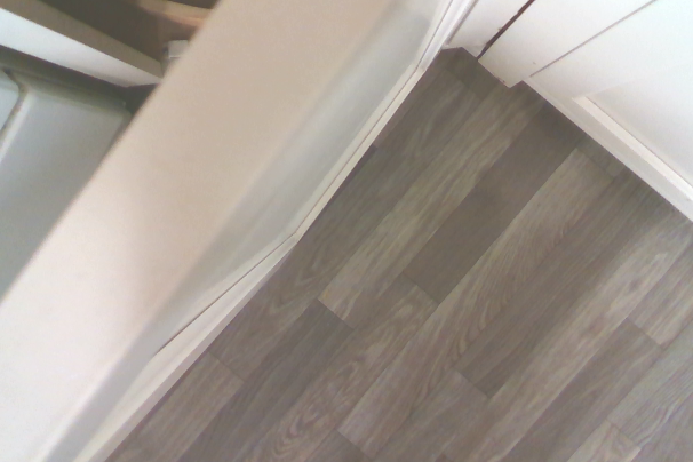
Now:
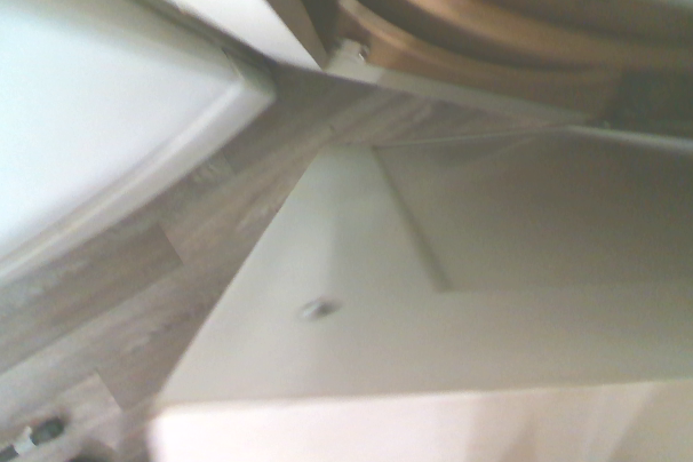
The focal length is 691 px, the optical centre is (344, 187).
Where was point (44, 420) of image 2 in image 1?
out of view
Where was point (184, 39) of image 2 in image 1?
out of view
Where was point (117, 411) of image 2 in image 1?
out of view
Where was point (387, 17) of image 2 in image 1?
[194, 3]
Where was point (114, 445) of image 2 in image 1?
out of view
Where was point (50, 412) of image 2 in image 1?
out of view
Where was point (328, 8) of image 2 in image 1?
[139, 15]
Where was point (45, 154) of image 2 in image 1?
out of view
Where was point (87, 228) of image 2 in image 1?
out of view
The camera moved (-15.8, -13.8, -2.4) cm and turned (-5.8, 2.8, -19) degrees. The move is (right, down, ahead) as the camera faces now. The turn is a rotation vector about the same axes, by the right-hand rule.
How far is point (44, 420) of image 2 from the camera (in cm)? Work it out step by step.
Match in image 1: out of view, so can't triangulate
Depth by eye ~ 95.8 cm
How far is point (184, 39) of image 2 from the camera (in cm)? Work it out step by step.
Match in image 1: out of view, so can't triangulate
Depth by eye ~ 44.7 cm
